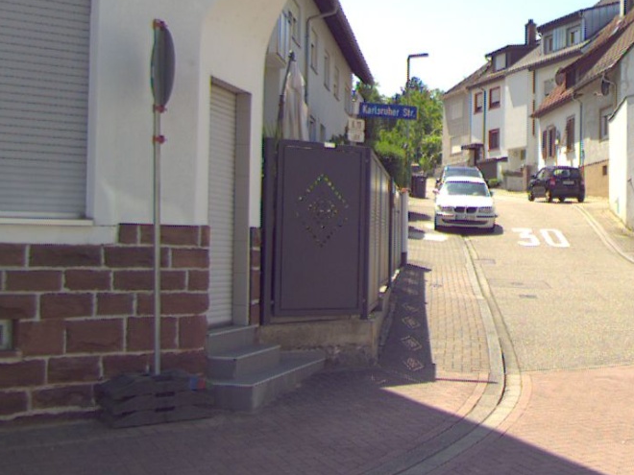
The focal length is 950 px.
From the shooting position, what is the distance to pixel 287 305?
9.66m

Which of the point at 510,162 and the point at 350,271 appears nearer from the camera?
the point at 350,271

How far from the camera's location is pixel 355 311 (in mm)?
10096

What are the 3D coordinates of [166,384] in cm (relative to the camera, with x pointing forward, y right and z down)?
(752, -113, 109)

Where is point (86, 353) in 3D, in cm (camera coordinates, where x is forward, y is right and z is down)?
(769, -176, 87)

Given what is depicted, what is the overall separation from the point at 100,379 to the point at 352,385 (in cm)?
223

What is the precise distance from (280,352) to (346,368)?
27.7 inches

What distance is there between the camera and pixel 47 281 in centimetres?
754

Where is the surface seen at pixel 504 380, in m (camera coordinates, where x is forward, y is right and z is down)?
(9.26, 1.87, 1.37)

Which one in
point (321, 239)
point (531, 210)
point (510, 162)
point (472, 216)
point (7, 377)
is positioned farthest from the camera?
point (510, 162)

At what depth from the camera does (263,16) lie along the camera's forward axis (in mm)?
9204

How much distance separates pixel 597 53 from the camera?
1629 inches

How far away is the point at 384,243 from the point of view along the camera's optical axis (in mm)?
14469

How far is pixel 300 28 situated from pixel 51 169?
22362 mm

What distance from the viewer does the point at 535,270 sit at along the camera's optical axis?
17637mm

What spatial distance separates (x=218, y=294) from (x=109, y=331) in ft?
5.13

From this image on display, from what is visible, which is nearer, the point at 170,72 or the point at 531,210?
the point at 170,72

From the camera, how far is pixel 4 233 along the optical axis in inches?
292

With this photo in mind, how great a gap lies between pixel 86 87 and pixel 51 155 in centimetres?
59

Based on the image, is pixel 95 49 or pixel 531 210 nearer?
pixel 95 49

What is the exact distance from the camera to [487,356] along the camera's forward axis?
33.2ft

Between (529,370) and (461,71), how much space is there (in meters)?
68.0

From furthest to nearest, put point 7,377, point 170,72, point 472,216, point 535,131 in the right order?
point 535,131
point 472,216
point 170,72
point 7,377
